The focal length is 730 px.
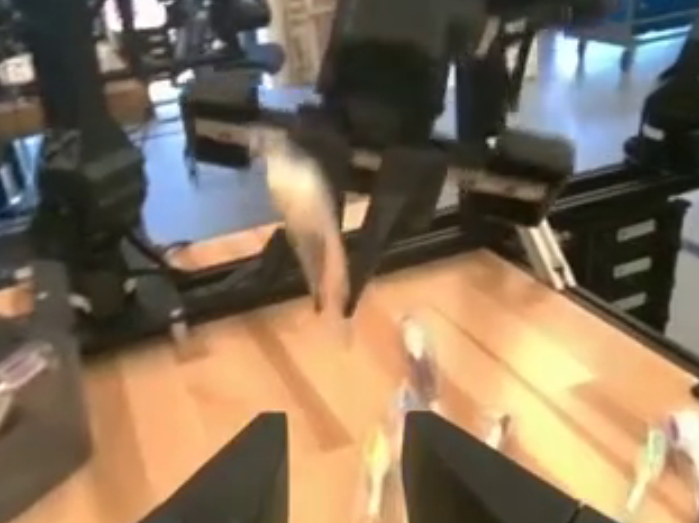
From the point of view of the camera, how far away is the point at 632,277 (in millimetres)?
797

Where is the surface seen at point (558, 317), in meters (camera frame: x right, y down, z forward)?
(0.165, 0.046, 0.591)

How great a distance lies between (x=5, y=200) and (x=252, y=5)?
1.372 m

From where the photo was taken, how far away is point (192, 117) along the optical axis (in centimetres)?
34.9

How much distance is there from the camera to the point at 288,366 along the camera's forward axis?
21.89 inches

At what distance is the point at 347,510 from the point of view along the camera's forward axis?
1.347ft

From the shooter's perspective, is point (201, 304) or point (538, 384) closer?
point (538, 384)

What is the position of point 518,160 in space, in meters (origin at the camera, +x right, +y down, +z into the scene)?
(0.074, -0.044, 0.336)

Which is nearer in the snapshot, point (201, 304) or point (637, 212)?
point (201, 304)

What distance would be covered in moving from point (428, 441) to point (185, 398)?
1.511 feet

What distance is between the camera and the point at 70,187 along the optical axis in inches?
21.05

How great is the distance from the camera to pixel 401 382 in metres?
0.524

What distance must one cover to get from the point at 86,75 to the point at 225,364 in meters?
0.240

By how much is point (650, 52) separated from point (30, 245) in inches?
183.49

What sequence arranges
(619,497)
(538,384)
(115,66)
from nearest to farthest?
(619,497), (538,384), (115,66)

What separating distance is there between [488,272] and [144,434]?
0.342m

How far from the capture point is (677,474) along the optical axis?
41.6 cm

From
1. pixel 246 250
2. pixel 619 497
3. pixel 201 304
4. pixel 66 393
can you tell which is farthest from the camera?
pixel 246 250

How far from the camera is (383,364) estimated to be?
548mm

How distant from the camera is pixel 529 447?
44.9 centimetres

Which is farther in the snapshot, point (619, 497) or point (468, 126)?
point (468, 126)

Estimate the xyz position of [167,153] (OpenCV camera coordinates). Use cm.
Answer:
(-93.6, -54.8, 370.9)

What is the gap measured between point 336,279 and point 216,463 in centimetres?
21.9
